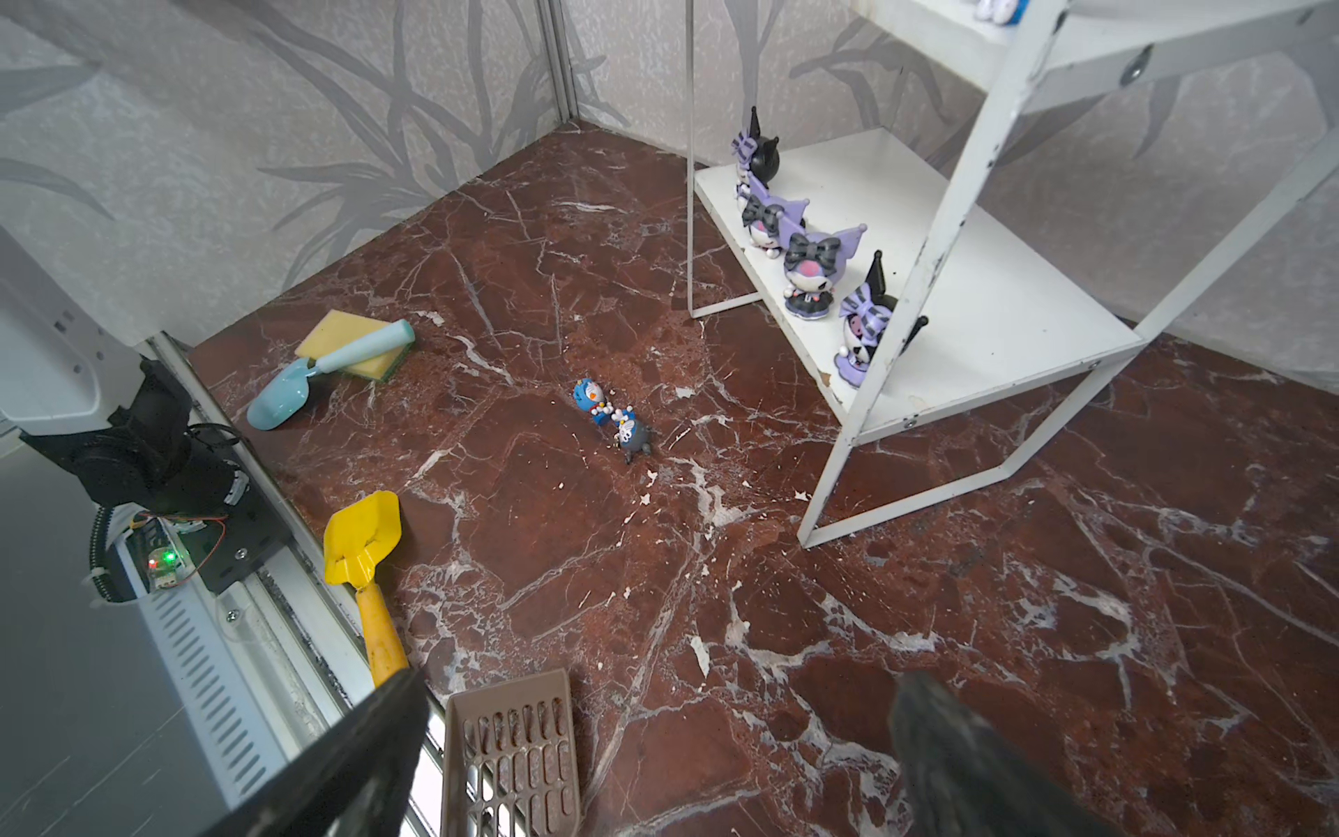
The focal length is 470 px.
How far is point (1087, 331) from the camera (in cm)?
30.0
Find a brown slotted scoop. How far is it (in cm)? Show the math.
Location: (509, 757)
Endpoints: (444, 753), (574, 753)
Size in pixels = 574 - 444 = 130 px
Real size ~ 8.8 cm
Distance = focal length * real size / size in pixels = 470 * 8.8 / 130 = 31.8 cm
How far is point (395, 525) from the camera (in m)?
0.428
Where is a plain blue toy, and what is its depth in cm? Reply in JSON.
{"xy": [588, 396], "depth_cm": 47.9}
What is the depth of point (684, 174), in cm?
74.7
